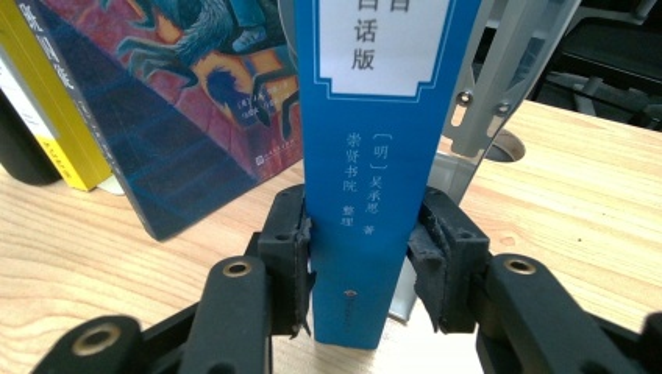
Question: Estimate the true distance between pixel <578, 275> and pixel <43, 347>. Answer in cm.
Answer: 25.6 cm.

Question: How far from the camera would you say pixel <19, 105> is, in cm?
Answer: 15.7 cm.

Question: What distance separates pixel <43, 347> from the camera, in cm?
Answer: 13.9 cm.

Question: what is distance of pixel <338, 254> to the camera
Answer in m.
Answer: 0.090 m.

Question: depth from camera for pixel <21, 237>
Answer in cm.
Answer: 17.4 cm.

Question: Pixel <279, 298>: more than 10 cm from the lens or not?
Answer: No.

